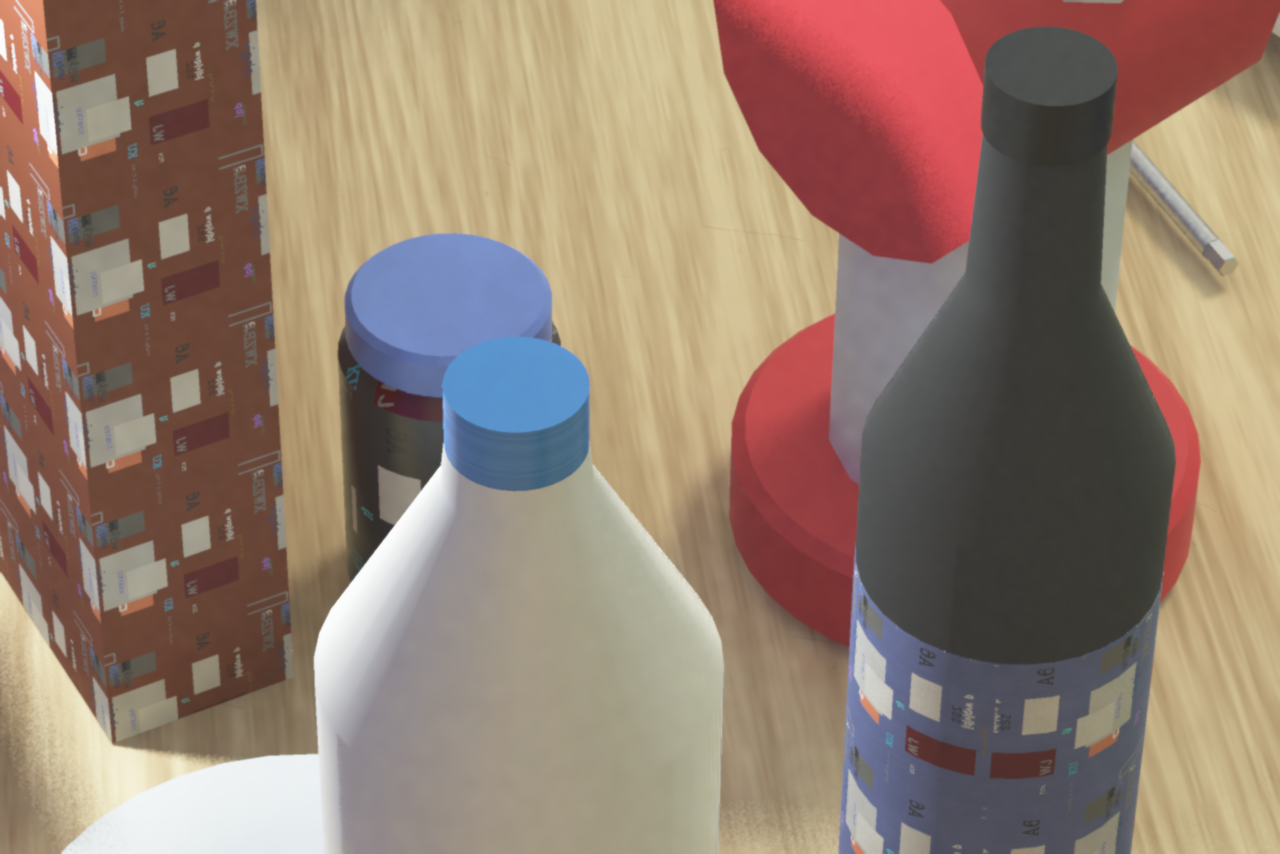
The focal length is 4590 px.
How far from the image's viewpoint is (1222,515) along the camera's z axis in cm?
136.9

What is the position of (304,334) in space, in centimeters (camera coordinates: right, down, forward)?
(-10.4, -2.9, 142.8)

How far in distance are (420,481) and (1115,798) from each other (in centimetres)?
23.4

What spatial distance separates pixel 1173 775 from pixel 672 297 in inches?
9.88

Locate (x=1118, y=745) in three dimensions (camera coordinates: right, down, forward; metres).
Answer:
(0.119, 0.079, 1.141)

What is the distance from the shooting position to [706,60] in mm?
1537

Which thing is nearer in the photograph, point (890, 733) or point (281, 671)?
point (890, 733)

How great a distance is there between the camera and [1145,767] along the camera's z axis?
1.29 meters

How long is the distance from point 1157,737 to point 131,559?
0.963 feet

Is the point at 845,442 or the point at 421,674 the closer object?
the point at 421,674

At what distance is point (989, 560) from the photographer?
1084mm

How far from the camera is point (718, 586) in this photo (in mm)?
1344

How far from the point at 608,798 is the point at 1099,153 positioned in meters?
0.20

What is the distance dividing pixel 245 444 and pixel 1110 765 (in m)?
0.26

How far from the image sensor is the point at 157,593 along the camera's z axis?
1265 mm

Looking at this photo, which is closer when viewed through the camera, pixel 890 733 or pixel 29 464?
pixel 890 733

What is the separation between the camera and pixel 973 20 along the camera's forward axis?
46.07 inches

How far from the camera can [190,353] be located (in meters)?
1.22

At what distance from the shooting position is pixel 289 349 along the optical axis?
4.667 feet

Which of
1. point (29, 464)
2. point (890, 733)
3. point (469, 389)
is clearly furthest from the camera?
point (29, 464)

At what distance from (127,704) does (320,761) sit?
0.30m

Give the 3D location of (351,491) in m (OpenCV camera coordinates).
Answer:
(-0.082, 0.018, 1.305)

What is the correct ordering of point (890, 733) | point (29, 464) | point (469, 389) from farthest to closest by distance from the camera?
point (29, 464) > point (890, 733) > point (469, 389)
